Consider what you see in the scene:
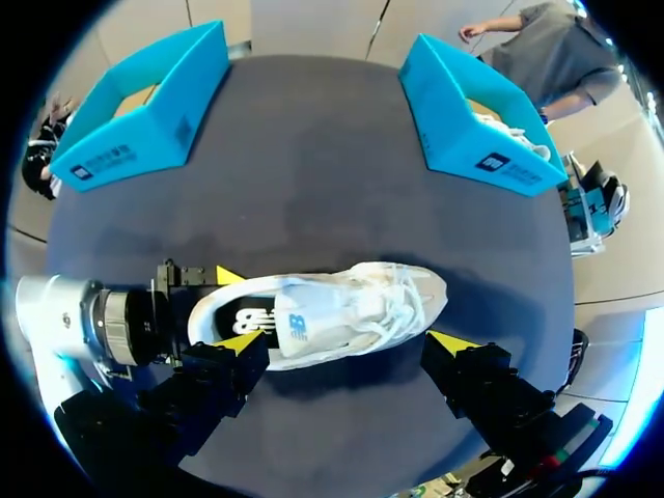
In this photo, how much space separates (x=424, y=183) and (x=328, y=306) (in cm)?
27.1

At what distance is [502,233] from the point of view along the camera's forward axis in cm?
36.4

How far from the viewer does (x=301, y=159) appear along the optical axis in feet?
0.98

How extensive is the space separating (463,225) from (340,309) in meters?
0.28

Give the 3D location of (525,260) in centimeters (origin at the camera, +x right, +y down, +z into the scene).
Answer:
(40.5, 1.3, 37.3)

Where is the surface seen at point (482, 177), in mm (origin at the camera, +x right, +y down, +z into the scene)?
(272, -154, 356)

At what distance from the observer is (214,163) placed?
0.878 ft

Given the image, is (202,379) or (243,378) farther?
(243,378)

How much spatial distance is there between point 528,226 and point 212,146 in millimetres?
681

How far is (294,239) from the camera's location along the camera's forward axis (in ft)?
0.91

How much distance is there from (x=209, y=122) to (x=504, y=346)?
0.70m

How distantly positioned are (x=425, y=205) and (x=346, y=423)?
35.6 cm

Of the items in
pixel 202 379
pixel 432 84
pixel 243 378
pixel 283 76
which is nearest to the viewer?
pixel 202 379

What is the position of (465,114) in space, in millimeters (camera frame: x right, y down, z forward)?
(164, -195, 224)

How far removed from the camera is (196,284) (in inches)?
7.53

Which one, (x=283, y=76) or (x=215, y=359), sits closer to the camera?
(x=215, y=359)

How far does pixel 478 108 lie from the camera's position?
434 mm

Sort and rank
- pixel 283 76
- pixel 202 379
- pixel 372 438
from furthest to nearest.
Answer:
pixel 283 76 > pixel 372 438 > pixel 202 379

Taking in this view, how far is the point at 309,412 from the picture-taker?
24.0 centimetres

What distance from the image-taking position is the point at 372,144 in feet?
1.08

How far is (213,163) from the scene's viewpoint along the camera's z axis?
267 mm

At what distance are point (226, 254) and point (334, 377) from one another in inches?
8.42

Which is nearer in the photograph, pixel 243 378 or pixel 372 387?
pixel 243 378
